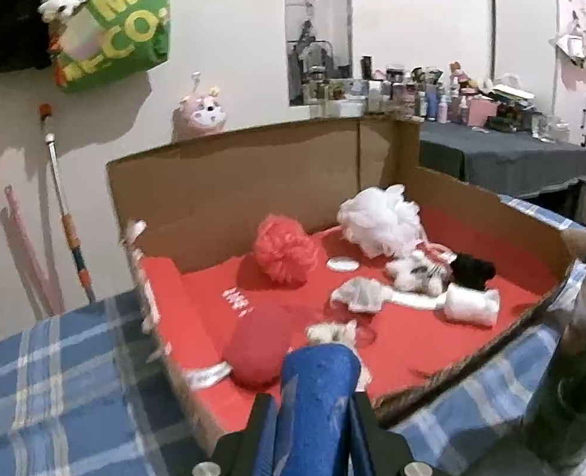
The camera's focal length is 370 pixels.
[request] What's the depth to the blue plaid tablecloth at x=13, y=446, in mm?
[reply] approx. 174 millimeters
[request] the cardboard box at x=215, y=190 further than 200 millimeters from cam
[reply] yes
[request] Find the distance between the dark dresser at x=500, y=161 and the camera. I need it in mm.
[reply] approx. 899 millimeters
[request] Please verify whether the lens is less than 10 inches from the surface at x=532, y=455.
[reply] yes
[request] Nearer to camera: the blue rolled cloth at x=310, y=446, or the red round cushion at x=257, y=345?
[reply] the blue rolled cloth
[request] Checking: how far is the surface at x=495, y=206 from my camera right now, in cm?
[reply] approx. 35.8 centimeters
